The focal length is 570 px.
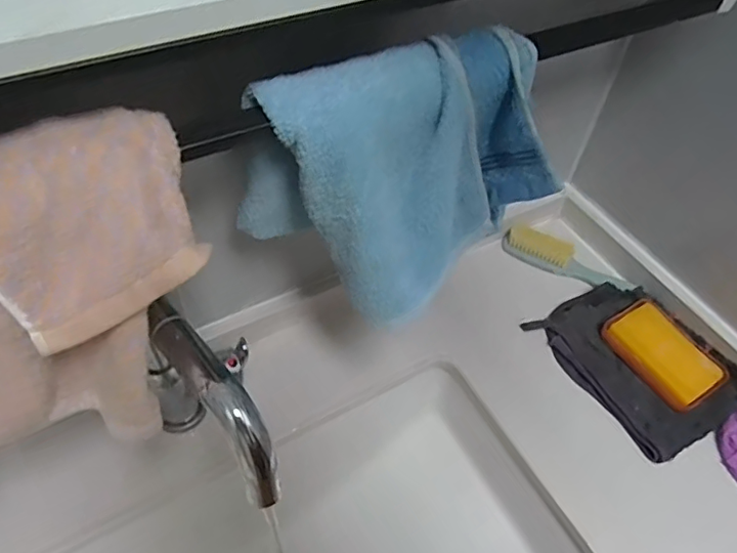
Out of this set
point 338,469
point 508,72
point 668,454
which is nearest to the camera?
point 508,72

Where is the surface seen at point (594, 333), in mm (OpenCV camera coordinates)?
(249, 63, 628)

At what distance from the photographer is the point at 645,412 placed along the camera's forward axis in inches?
22.69

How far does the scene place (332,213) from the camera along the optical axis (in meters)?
0.368

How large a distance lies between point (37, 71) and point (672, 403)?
60.1cm

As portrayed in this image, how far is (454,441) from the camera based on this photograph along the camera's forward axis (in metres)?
0.631

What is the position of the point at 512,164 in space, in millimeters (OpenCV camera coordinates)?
(103, -80, 407)

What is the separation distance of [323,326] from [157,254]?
0.355 m

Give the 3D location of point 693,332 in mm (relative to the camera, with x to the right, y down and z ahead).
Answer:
(358, 62, 628)

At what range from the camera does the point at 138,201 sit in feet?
0.897

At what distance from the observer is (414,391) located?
625 millimetres

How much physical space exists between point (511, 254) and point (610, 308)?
5.26 inches

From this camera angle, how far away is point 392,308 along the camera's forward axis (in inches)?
16.61

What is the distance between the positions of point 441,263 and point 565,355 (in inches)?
10.16

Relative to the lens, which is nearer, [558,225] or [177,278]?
[177,278]

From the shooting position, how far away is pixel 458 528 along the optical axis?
23.48 inches

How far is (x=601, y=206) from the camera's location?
0.707 meters

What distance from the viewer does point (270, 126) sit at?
12.52 inches

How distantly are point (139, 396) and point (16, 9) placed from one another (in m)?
0.200

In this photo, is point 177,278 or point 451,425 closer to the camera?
point 177,278

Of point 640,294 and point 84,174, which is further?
point 640,294

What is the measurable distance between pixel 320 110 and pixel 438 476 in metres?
0.437

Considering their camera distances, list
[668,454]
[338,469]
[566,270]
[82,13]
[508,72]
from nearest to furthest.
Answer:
1. [82,13]
2. [508,72]
3. [668,454]
4. [338,469]
5. [566,270]
